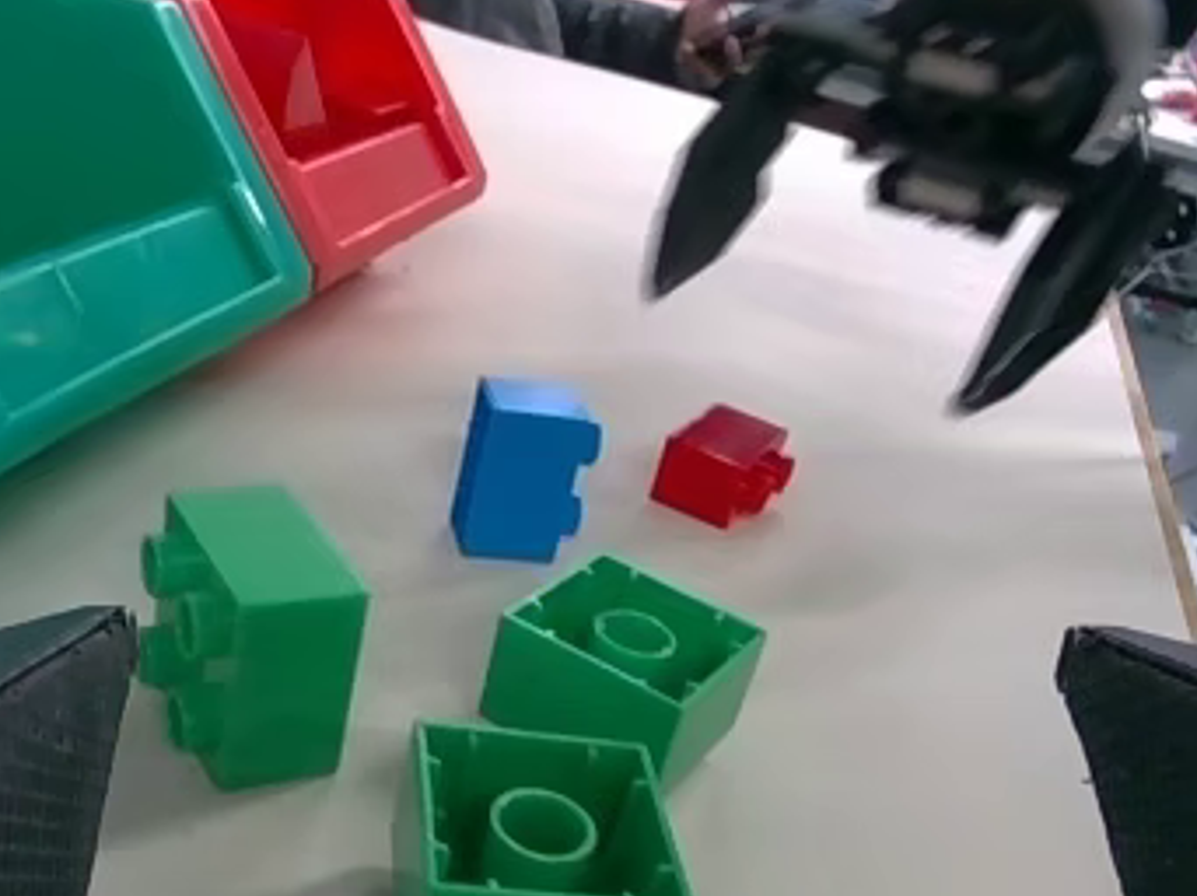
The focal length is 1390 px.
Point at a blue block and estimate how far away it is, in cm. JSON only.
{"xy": [530, 439], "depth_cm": 25.9}
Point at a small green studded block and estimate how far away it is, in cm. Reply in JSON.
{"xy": [250, 649], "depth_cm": 18.4}
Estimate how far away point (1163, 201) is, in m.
0.303
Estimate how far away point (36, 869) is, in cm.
8.2
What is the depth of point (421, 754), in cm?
17.2
